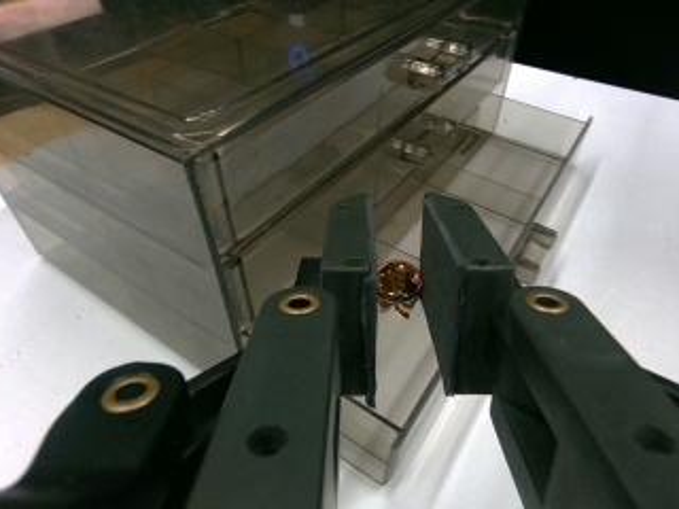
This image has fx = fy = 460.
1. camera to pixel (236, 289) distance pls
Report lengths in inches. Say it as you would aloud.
Five inches
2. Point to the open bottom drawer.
(508, 168)
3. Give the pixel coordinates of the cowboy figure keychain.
Can't see any cowboy figure keychain
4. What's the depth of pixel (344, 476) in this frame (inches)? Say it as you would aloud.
Six inches
